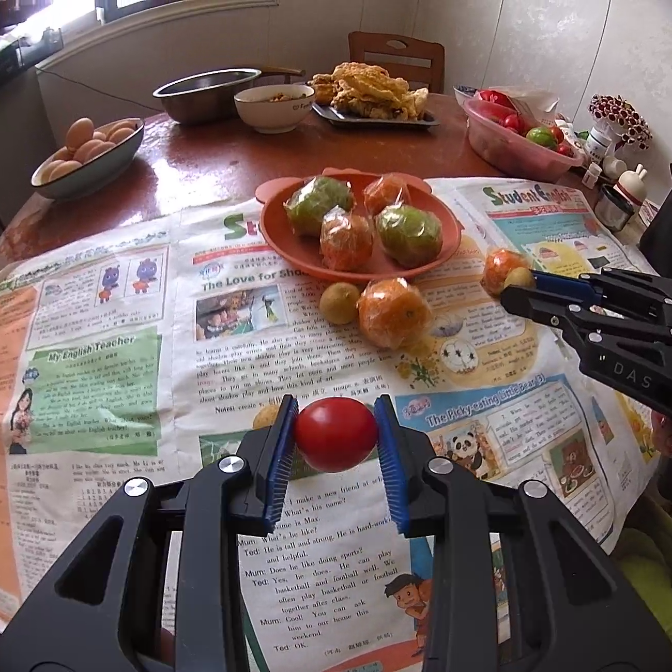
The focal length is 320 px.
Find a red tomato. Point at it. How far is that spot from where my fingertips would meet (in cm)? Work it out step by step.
Where the fingertips would meet: pixel (333, 414), depth: about 13.1 cm
Red tomato: pixel (336, 437), depth: about 10.3 cm
Forward = object depth - fingertip depth = 10.3 - 13.1 = -2.8 cm
Right of the fingertips: about 0.1 cm
Down from the fingertips: about 0.1 cm
Total distance = sqrt(forward^2 + right^2 + down^2) = sqrt((-2.8)^2 + 0.1^2 + 0.1^2) = 2.8 cm
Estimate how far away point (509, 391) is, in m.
0.187
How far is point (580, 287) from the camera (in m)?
0.154
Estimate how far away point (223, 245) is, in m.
0.237
